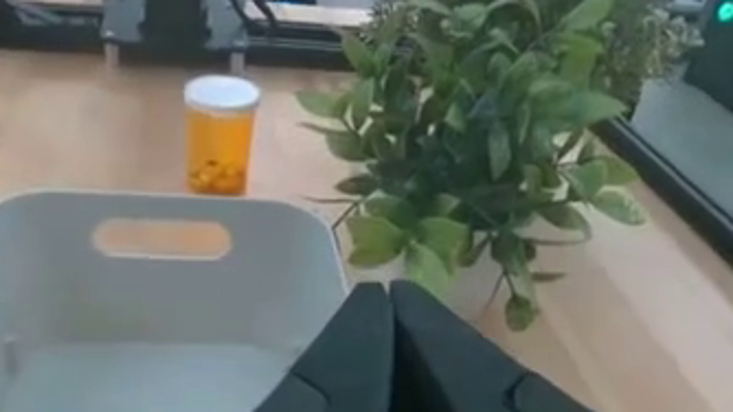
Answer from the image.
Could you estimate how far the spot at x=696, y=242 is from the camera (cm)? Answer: I'd say 52.8 cm.
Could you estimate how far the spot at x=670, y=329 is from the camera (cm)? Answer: I'd say 43.1 cm.
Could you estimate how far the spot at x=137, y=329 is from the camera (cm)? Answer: I'd say 33.9 cm.
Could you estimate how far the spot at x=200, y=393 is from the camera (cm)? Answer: I'd say 32.3 cm.
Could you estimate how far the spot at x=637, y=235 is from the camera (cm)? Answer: I'd say 52.4 cm.
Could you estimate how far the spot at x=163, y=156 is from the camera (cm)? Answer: I'd say 50.3 cm.
